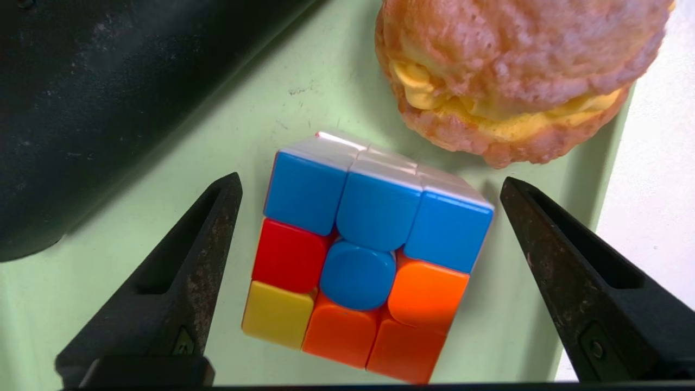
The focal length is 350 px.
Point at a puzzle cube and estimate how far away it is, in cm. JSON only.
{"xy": [377, 221], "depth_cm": 8.7}
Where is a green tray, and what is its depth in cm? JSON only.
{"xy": [312, 87], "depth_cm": 13.5}
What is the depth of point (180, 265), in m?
0.084
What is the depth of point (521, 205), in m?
0.109
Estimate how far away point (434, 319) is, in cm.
9.2
